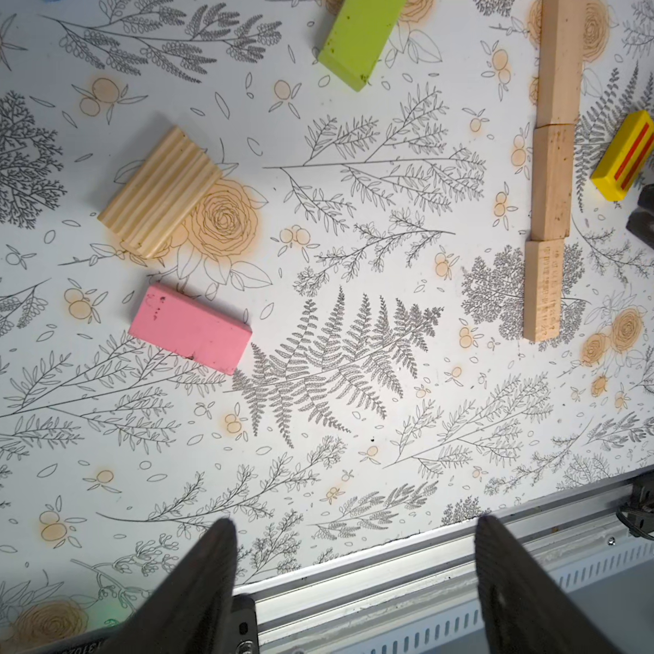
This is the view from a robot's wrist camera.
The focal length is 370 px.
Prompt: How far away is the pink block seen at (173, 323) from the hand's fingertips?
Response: 15.6 cm

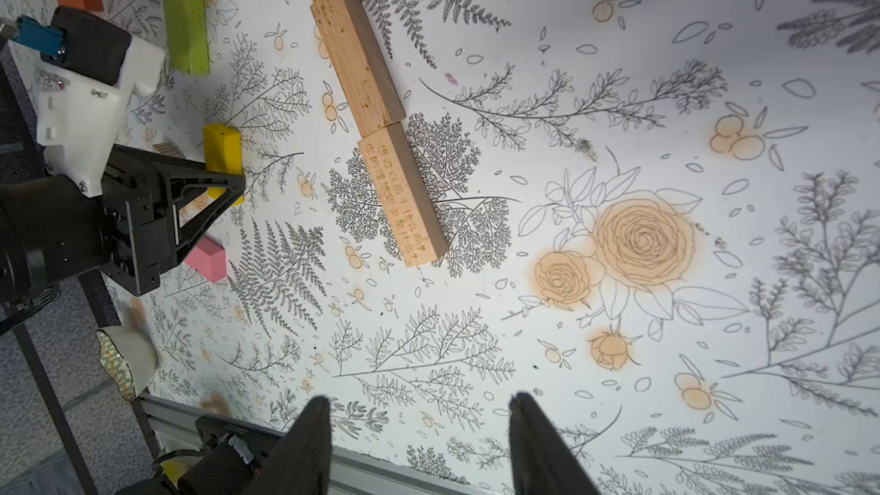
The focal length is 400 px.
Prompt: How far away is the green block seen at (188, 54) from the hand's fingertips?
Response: 30.5 cm

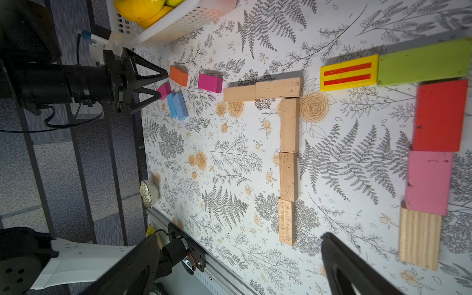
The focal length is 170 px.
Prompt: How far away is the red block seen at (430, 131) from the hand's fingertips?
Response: 21.0 cm

